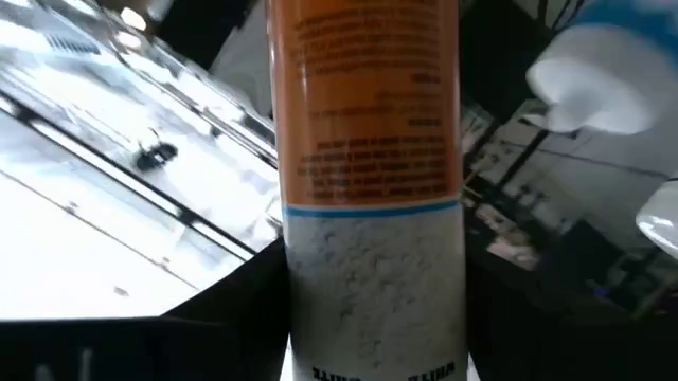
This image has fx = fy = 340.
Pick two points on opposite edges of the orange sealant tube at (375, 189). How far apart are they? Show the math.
Real size ≈ 4.3 cm
Edges: (283, 192), (459, 187)
Apparent size = √((459 − 283)² + (192 − 187)²) = 176 px
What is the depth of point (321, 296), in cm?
7.8
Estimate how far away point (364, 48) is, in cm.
7.4
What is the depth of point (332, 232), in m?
0.076
